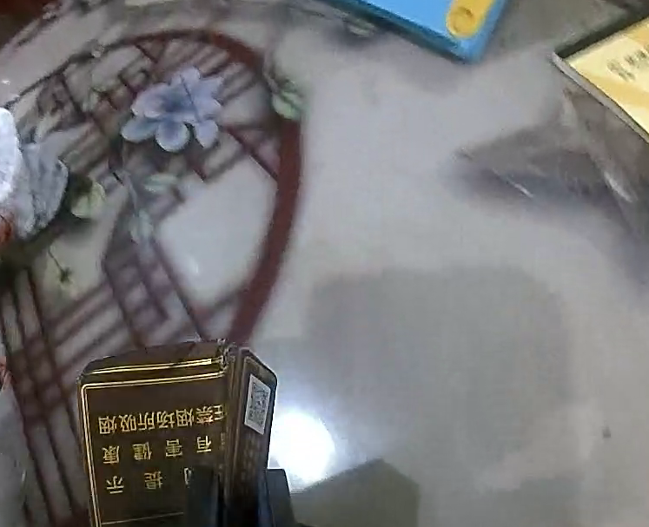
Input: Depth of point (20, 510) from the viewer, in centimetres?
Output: Approximately 20.4 centimetres.
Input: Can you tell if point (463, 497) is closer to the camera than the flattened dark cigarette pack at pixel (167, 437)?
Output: nope
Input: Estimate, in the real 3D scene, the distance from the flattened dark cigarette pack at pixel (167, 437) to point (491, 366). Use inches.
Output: 4.7 inches or so.
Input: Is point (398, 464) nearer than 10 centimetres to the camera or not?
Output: nope
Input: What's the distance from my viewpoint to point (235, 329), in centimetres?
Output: 22.3 centimetres.
